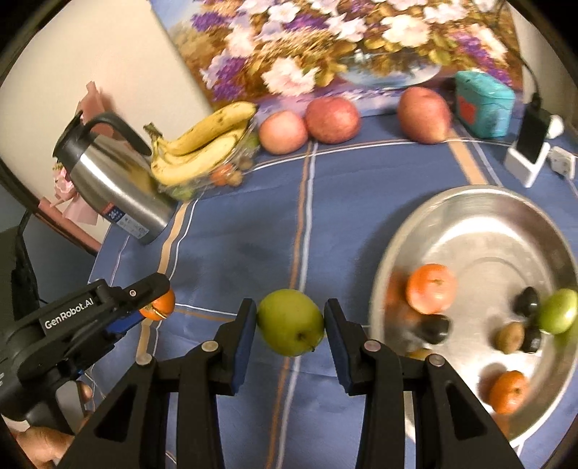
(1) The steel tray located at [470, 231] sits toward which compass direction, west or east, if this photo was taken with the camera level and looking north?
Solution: East.
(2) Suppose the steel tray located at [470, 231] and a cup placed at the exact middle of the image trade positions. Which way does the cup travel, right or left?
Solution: Right.
